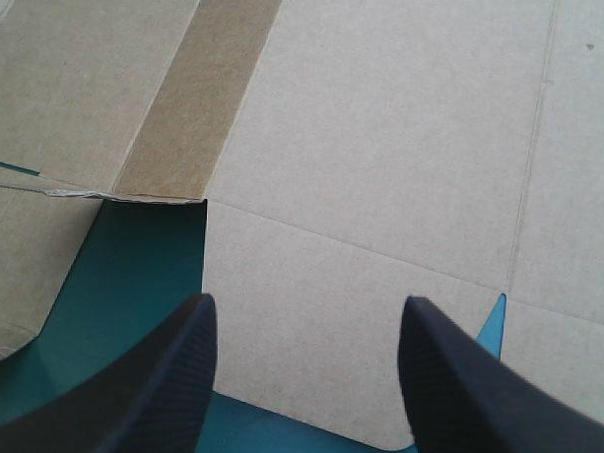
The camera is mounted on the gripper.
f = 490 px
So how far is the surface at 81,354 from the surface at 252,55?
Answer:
231 mm.
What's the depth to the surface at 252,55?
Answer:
351 mm.
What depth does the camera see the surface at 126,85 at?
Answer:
369 mm.
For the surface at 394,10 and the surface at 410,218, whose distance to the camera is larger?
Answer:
The surface at 394,10.
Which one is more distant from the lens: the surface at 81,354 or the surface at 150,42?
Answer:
The surface at 150,42.
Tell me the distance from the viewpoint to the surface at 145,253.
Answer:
321 mm.
